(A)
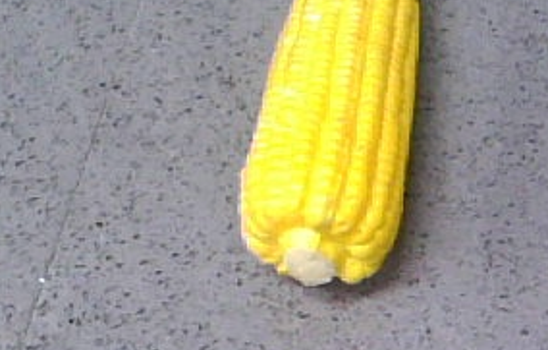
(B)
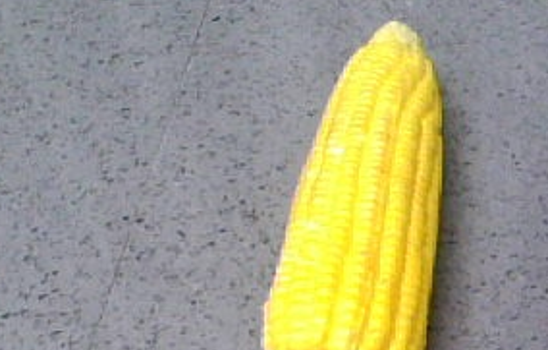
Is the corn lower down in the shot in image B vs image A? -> Yes
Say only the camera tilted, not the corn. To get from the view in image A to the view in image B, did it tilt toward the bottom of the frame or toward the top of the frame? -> Toward the top of the frame
